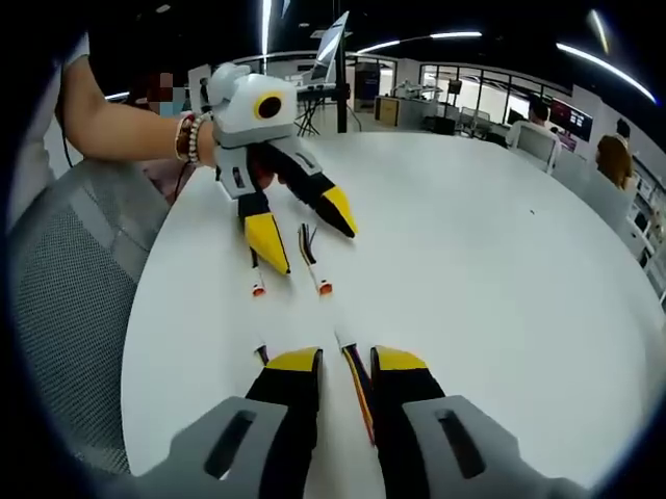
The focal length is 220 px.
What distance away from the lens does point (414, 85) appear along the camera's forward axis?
391.7cm

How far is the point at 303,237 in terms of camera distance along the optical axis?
21.8 cm

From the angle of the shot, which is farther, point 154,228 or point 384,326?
point 154,228

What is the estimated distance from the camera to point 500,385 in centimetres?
10.4

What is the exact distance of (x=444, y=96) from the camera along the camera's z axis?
3943 millimetres

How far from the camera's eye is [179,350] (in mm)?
123

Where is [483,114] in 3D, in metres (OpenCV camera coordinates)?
(3.290, -3.197, 3.546)

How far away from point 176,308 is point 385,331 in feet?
0.583

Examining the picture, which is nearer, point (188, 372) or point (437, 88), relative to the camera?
point (188, 372)

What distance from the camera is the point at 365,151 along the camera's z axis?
442mm

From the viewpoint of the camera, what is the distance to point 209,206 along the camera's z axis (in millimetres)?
276

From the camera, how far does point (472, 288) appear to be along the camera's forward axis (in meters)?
0.170

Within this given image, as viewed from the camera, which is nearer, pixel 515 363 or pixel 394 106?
pixel 515 363

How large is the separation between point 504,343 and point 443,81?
6.501m

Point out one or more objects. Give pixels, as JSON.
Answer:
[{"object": "grey mesh chair", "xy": [62, 312]}, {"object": "cable", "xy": [356, 385]}]

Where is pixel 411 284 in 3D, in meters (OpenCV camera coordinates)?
(0.059, 0.026, 0.176)

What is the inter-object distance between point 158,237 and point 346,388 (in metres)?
0.295

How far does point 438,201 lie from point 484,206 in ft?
0.272
